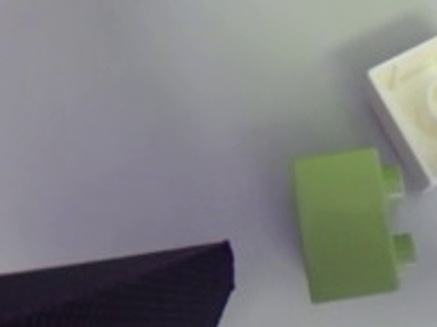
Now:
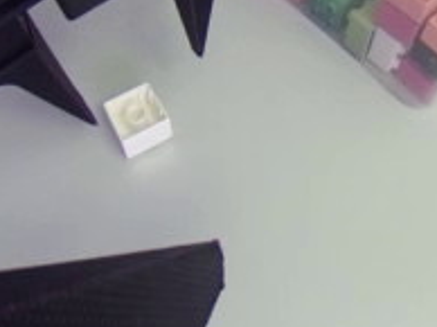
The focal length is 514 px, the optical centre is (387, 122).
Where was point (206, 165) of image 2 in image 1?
out of view
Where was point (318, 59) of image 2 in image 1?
out of view
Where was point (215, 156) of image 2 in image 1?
out of view
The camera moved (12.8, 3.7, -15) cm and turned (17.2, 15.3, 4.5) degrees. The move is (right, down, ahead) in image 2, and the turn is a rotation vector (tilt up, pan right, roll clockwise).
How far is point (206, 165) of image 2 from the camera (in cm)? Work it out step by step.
In image 1: out of view, so can't triangulate
Depth by eye ≈ 29.2 cm
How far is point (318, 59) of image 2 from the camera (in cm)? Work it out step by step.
In image 1: out of view, so can't triangulate
Depth by eye ≈ 35.9 cm
